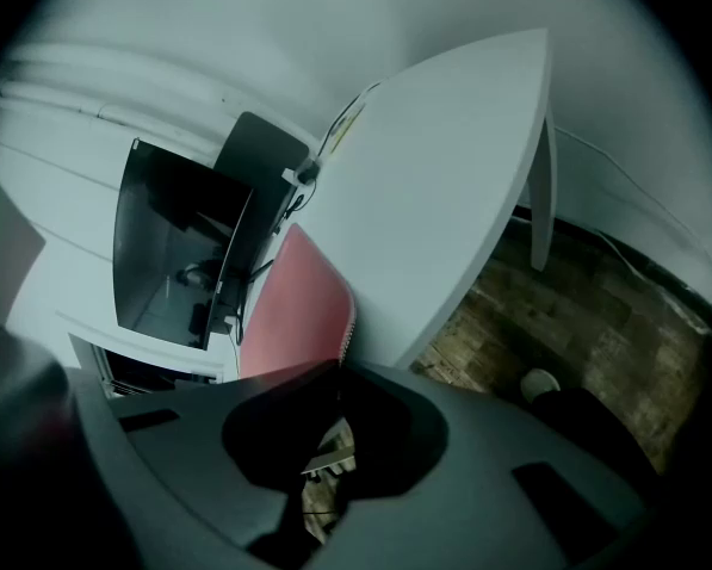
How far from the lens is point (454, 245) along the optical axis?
0.111 meters

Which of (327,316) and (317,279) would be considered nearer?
(327,316)

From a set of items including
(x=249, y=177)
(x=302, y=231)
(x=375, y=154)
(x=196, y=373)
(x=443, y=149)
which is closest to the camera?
(x=443, y=149)

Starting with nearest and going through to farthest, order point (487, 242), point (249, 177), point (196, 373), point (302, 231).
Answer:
point (487, 242), point (302, 231), point (249, 177), point (196, 373)

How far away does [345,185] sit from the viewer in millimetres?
255

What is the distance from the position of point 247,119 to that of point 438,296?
64.1cm

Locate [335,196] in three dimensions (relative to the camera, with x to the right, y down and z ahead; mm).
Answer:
(-32, -144, 270)

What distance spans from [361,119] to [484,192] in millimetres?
355

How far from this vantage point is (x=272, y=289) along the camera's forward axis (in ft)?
1.207

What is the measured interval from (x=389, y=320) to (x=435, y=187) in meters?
0.114

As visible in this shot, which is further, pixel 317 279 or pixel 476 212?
pixel 317 279

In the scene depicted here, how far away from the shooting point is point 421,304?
0.119 m

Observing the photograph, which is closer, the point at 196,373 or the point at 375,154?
the point at 375,154

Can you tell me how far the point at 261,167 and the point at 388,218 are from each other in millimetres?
511

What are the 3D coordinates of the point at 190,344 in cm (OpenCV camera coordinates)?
(-61.8, 23.4, 51.1)

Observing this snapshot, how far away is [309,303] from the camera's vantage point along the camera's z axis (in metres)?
0.215

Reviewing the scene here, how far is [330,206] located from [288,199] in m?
0.360

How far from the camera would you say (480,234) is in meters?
0.100

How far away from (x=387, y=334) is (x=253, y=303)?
19.91 inches

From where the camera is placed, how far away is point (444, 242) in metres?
0.117

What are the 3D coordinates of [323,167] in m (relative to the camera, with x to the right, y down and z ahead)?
(-0.073, -0.275, 0.370)

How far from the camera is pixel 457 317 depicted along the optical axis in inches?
31.16

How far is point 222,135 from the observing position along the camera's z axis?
392 millimetres
